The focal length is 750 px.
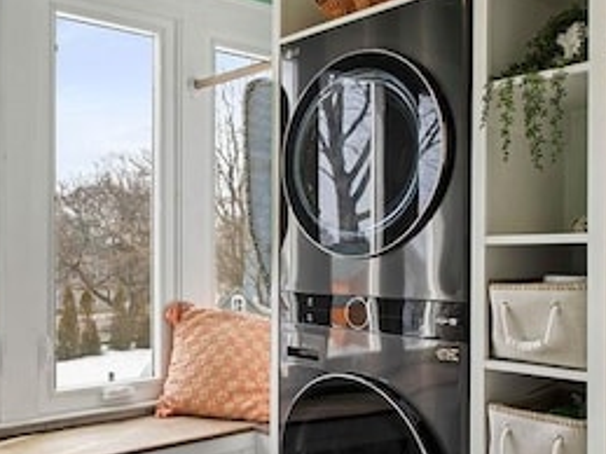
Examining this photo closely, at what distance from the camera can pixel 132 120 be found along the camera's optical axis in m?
2.85

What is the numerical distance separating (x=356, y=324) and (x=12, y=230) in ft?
3.87

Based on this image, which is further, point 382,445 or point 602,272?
point 382,445

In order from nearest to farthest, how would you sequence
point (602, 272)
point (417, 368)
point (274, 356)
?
point (602, 272) → point (417, 368) → point (274, 356)

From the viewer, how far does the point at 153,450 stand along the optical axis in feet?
7.74

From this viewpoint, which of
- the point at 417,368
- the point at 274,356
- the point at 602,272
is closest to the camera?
the point at 602,272

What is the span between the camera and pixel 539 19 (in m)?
2.22

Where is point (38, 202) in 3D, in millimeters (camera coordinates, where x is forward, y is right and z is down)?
(2510, -917, -84)

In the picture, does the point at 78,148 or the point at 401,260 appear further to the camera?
the point at 78,148

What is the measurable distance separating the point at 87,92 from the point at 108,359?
3.25 feet

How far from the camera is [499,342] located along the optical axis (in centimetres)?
196

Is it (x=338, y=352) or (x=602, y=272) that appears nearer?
(x=602, y=272)

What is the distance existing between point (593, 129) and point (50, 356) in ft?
5.94

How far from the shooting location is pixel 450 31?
2.10 m

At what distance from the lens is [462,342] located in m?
2.02

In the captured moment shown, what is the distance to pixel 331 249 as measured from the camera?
7.69 feet

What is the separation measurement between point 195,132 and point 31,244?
841 mm

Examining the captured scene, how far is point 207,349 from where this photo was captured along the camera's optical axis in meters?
2.79

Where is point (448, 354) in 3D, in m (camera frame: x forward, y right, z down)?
(2.05, 0.37, 0.34)

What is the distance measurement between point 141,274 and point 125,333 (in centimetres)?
24

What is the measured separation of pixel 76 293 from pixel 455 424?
139cm

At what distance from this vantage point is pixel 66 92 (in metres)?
2.64

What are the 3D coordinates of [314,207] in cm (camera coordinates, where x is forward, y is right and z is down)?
(240, 3, -6)
